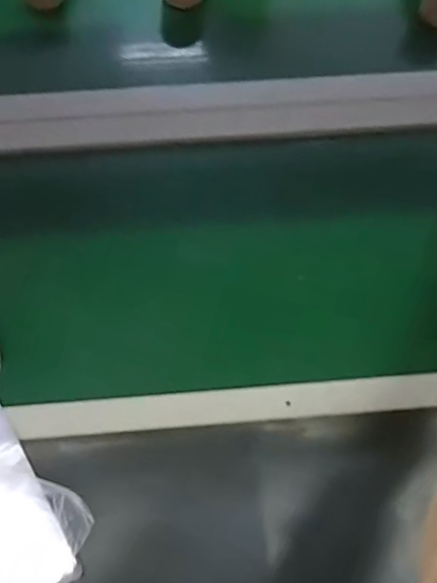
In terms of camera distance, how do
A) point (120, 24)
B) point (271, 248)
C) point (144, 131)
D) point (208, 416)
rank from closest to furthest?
point (208, 416)
point (271, 248)
point (144, 131)
point (120, 24)

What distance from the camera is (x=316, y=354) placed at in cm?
54.9

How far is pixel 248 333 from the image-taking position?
53.8 centimetres

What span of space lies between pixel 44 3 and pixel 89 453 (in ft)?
1.979

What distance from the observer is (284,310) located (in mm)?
549

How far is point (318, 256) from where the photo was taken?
1.815 ft

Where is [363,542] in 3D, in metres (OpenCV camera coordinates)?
(0.143, 0.247, 0.490)

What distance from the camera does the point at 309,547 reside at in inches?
19.25

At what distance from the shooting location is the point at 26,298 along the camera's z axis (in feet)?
1.630

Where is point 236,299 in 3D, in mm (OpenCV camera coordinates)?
(17, 11, 537)

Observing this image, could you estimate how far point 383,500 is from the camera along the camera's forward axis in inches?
19.68

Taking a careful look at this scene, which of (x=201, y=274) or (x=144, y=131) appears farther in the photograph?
(x=144, y=131)

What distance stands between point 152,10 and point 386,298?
603 mm

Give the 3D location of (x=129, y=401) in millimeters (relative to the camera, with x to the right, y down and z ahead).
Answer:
(-87, 108, 483)

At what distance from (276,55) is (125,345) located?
2.509 ft

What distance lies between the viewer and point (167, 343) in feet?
1.678

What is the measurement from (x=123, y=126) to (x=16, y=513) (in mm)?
489

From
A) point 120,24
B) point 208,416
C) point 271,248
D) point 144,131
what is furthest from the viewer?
point 120,24

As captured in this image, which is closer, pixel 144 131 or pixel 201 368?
pixel 201 368

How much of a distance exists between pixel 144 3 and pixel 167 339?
59.4 centimetres

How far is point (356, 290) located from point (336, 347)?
0.062 m

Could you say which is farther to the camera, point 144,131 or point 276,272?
point 144,131

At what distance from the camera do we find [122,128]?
2.254 ft
